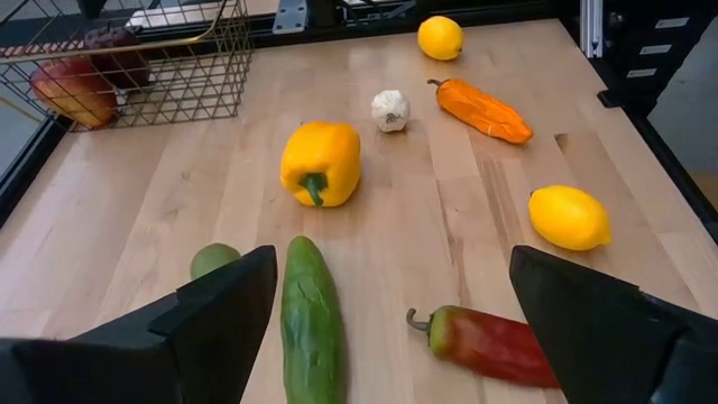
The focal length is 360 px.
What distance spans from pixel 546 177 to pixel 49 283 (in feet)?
1.68

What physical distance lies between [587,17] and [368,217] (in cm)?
42.8

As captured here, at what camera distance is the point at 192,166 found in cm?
43.6

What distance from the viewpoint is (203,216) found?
38.9cm

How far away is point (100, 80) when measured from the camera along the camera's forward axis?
1.536 ft

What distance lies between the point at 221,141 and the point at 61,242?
7.94 inches

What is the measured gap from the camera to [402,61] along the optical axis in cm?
52.6

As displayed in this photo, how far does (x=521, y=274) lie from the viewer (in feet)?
0.34

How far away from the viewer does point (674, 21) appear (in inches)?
21.77

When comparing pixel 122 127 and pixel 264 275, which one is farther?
pixel 122 127

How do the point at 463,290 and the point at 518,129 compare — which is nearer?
the point at 463,290

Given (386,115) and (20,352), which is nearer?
(20,352)

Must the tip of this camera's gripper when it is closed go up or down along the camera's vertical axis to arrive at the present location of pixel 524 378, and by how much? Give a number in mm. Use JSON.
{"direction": "down", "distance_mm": 100}

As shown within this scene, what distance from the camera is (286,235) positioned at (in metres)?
0.36

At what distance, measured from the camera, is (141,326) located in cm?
6.3

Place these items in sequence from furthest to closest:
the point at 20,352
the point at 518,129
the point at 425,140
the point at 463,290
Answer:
the point at 425,140, the point at 518,129, the point at 463,290, the point at 20,352

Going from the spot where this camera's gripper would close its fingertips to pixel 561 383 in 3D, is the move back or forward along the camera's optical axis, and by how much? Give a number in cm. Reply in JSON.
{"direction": "back", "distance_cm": 2.4}

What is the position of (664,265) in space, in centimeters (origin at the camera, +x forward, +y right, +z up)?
(30.7, 25.9, -5.1)

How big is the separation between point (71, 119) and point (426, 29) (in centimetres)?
51.1

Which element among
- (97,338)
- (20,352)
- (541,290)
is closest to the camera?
(20,352)

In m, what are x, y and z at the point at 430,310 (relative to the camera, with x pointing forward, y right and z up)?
(0.304, 0.057, -0.087)

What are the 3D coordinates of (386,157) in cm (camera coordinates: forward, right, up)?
(41.3, 2.8, 5.5)

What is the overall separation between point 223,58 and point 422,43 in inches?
12.17

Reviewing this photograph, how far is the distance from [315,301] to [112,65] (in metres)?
0.45

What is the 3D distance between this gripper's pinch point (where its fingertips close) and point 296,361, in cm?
17.9

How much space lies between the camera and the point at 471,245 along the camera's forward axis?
1.104 feet

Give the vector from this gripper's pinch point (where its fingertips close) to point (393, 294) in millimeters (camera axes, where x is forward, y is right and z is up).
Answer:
(207, 17, -58)
